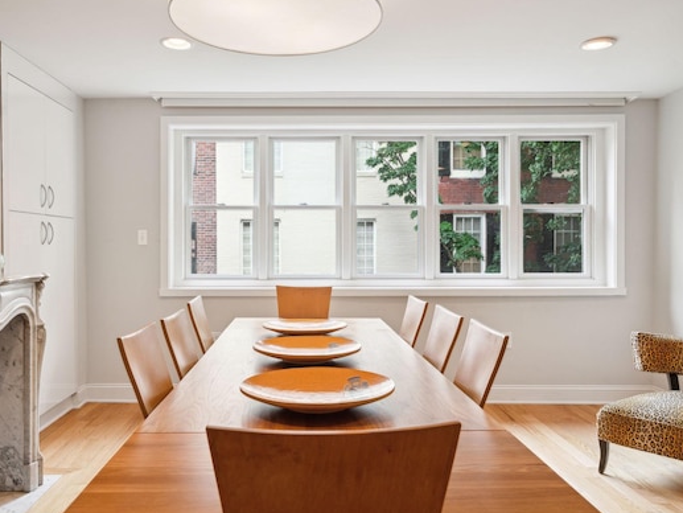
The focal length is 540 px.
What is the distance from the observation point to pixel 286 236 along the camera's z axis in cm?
426

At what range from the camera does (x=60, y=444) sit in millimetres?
3085

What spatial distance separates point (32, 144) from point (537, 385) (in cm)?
383

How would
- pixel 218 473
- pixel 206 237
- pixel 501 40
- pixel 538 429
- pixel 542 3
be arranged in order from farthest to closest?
pixel 206 237 > pixel 538 429 > pixel 501 40 > pixel 542 3 > pixel 218 473

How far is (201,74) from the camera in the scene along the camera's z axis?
3.39 meters

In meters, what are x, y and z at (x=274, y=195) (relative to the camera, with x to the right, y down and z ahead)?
(-0.54, -0.49, 4.25)

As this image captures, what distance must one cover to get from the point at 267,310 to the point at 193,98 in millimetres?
1654

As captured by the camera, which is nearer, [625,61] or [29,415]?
[29,415]

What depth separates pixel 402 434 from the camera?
687 mm

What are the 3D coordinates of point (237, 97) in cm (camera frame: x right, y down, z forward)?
(-77, -117, 389)

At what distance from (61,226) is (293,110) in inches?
72.4

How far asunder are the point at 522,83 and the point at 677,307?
6.28ft

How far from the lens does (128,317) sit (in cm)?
395

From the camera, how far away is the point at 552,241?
435cm

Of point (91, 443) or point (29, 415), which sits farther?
point (91, 443)

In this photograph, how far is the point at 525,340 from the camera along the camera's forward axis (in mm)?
4089

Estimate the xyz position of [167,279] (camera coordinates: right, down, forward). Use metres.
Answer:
(-1.31, 0.17, 3.95)

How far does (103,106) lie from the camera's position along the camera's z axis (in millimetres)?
3904

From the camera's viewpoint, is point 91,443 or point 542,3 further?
point 91,443

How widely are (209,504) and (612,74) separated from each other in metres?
3.66

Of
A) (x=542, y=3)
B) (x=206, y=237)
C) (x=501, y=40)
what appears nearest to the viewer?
(x=542, y=3)

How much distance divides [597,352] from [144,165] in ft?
12.1

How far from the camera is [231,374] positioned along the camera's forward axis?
1787 millimetres
